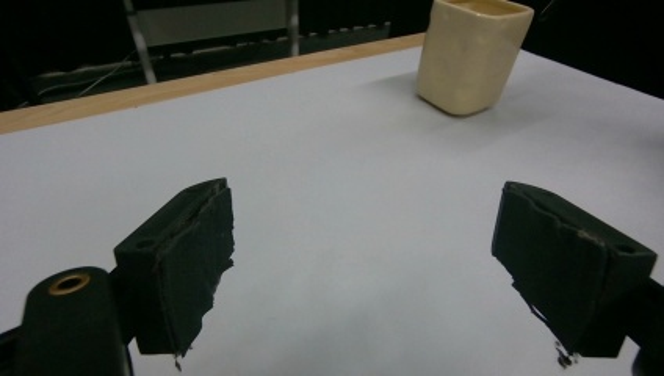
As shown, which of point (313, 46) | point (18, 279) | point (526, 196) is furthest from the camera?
point (313, 46)

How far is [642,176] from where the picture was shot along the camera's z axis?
329mm

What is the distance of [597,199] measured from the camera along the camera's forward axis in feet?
0.98

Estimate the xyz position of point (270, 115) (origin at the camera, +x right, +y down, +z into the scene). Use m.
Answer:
(-0.068, -0.081, 0.375)

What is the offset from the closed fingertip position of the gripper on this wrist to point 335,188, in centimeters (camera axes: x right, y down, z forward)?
(-0.6, -0.7, 17.5)

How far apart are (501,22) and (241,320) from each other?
1.120 feet

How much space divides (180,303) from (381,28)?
110.44 inches

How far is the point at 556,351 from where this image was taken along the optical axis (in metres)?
0.19

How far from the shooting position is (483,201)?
288 millimetres

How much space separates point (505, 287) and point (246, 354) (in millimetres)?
168

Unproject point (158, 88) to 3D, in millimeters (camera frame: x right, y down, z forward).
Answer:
(-232, -134, 454)

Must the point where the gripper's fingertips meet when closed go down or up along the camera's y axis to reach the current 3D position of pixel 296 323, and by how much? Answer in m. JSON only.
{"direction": "down", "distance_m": 0.071}

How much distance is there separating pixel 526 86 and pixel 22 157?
1.912 ft

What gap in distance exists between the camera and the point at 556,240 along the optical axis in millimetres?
62

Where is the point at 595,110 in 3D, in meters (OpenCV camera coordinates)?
(0.338, -0.100, 0.432)

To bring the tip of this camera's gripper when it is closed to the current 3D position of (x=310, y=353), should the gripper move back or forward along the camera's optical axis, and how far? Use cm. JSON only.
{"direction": "forward", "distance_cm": 7.2}

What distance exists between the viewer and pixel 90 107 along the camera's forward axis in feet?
1.33

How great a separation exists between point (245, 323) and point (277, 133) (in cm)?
20.2

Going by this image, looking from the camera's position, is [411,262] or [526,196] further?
[411,262]

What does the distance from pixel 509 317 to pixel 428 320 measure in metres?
0.05

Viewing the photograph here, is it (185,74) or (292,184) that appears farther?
(185,74)

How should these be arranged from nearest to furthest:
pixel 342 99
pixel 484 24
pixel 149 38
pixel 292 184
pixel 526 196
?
pixel 526 196 < pixel 292 184 < pixel 484 24 < pixel 342 99 < pixel 149 38

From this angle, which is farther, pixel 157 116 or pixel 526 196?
pixel 157 116

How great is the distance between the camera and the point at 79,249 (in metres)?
0.23

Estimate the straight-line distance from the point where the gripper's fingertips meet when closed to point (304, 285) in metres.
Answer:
0.12

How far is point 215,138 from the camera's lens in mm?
334

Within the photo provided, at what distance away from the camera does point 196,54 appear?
201.0cm
